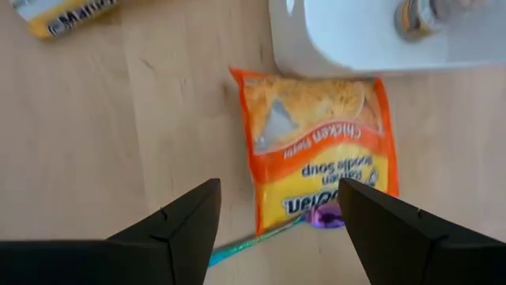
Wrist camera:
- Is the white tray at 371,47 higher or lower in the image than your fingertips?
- higher
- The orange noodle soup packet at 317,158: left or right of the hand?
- right
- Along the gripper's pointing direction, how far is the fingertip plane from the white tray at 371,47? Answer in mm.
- about 168 mm
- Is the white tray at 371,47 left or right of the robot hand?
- right
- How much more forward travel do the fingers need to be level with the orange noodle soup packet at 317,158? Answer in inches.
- about 3.4 in
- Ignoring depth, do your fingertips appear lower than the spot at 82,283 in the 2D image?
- no
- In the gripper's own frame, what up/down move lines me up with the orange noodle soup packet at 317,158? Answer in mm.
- 25 mm down
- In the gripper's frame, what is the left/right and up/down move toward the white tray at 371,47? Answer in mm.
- 103 mm right; 57 mm up
